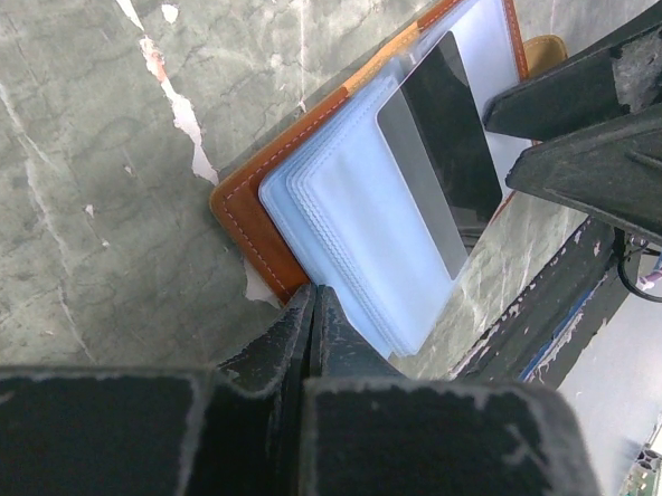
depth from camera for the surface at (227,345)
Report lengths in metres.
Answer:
0.141 metres
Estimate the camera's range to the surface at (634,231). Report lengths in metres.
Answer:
0.148 metres
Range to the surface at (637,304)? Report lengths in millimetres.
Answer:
425 millimetres
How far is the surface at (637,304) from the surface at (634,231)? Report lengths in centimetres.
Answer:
34.6 centimetres
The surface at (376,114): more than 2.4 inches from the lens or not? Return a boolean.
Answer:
True
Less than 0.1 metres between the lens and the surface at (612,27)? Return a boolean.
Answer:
False
